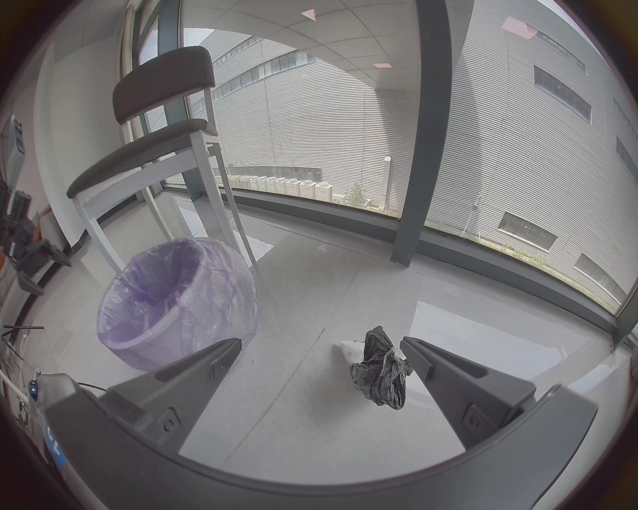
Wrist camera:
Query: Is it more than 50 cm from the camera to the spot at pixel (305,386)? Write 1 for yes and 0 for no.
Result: 0
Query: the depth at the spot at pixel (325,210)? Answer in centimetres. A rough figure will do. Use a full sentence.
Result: The camera's distance to the spot at pixel (325,210) comes out to 65 cm.
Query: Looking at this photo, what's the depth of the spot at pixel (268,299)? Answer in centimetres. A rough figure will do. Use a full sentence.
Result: The spot at pixel (268,299) sits 45 cm from the camera.
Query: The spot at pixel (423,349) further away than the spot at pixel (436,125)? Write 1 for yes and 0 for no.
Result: 0
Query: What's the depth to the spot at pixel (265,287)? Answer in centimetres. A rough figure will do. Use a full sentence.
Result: The depth of the spot at pixel (265,287) is 48 cm.
